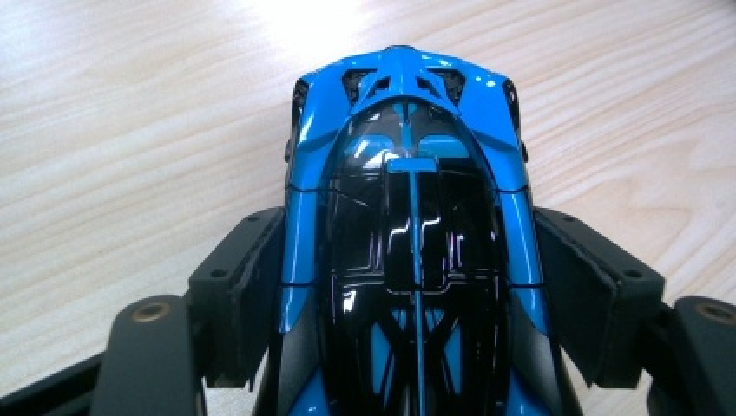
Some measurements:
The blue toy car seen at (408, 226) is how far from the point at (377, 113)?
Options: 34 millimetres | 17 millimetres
34 millimetres
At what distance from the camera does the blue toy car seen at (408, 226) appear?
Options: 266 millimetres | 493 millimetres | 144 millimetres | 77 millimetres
77 millimetres
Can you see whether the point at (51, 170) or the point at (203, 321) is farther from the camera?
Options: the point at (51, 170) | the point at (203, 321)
the point at (51, 170)
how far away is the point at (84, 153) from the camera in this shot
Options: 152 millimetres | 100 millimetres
152 millimetres
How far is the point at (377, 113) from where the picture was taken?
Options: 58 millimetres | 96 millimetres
96 millimetres
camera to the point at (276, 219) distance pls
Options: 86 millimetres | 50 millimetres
86 millimetres
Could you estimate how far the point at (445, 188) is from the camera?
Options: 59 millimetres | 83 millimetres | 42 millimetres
83 millimetres
